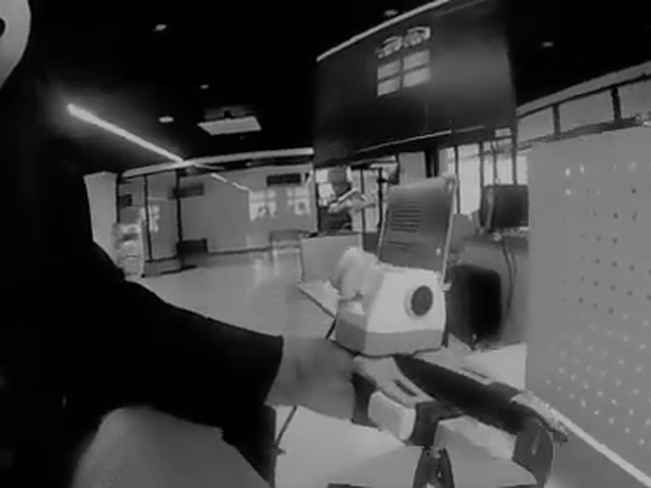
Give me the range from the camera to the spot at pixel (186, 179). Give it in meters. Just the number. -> 5.69
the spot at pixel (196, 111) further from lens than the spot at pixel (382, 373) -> Yes
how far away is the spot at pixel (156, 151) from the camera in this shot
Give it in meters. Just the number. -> 5.70
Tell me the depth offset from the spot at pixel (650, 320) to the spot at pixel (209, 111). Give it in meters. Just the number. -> 4.55
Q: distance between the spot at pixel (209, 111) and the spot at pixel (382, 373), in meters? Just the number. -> 5.25
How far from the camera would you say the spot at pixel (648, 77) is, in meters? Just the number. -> 2.29
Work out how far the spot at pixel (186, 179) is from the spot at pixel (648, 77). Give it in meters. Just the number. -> 6.28
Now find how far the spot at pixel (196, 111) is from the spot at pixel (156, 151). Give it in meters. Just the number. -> 1.48
